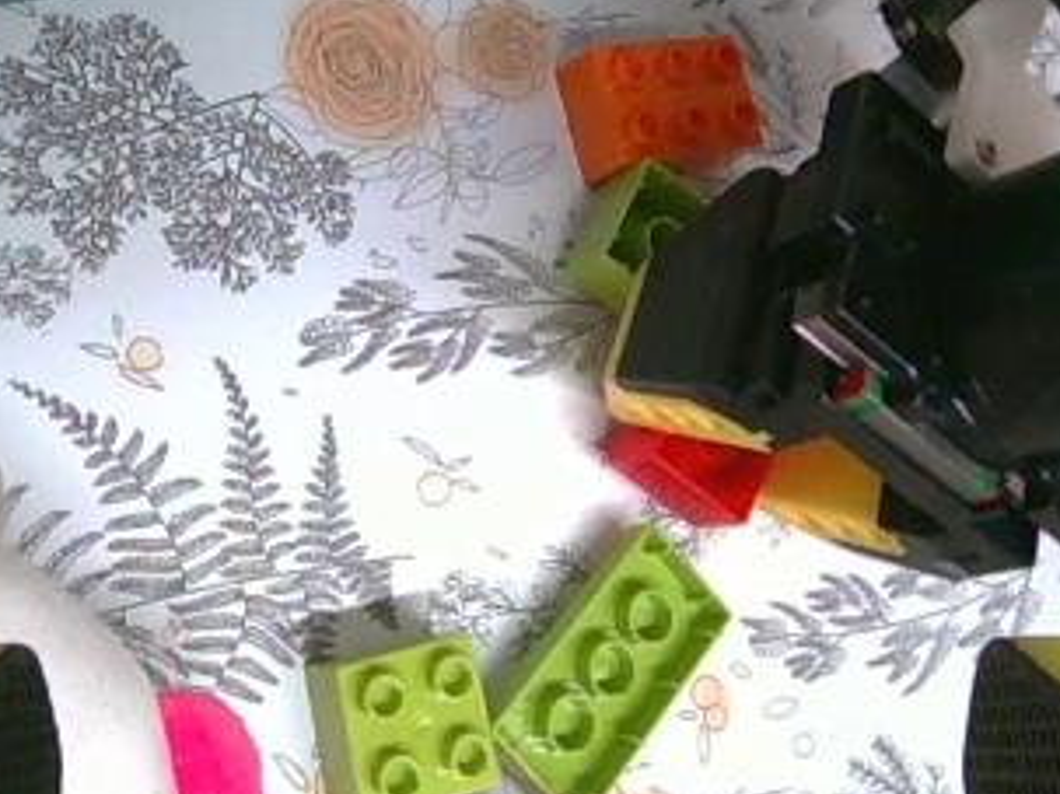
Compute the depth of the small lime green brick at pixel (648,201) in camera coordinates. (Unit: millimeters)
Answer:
352 millimeters
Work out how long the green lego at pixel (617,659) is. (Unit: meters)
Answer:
0.063 meters
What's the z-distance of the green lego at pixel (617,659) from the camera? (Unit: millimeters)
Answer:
317 millimeters
